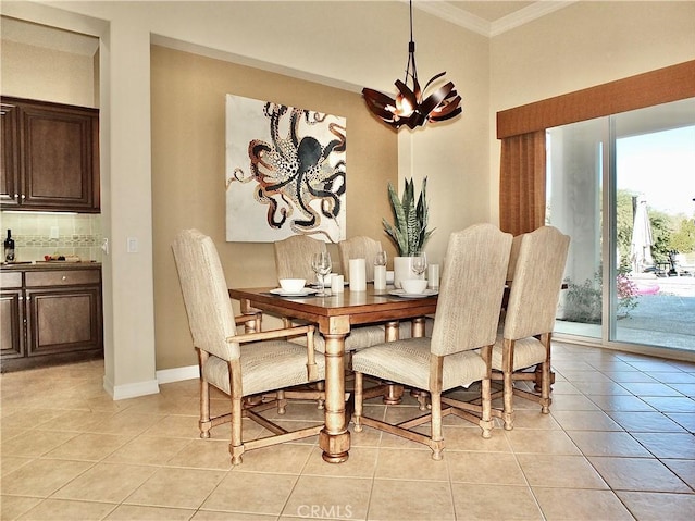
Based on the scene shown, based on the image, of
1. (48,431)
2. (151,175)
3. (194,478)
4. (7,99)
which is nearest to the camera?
(194,478)

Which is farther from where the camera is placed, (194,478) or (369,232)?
(369,232)

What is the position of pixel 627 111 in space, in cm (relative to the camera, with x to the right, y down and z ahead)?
(249, -133, 437)

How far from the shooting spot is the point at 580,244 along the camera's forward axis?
4.94 metres

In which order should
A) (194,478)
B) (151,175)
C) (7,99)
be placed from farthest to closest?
1. (7,99)
2. (151,175)
3. (194,478)

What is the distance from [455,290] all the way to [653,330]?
3282mm

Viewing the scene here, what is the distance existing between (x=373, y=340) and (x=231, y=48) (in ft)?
7.88

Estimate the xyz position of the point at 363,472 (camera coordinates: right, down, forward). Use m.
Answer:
(0.07, 0.90, 2.09)

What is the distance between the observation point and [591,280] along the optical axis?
486cm

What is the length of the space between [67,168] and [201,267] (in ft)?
10.3

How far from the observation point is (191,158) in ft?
12.2

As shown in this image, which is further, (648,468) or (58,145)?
(58,145)

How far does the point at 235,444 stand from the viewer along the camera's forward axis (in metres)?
2.16

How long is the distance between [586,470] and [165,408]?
230 centimetres

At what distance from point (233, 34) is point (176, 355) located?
8.01 ft

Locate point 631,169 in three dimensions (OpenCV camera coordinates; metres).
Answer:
(2.66, -0.85, 4.59)

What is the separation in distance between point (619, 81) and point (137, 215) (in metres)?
4.18

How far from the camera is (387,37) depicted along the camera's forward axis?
4.55 metres

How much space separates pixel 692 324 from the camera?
423 cm

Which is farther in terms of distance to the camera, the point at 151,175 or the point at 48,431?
the point at 151,175

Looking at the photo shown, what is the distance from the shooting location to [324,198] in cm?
435

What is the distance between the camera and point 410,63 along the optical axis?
462 cm

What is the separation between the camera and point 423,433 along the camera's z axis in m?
2.55
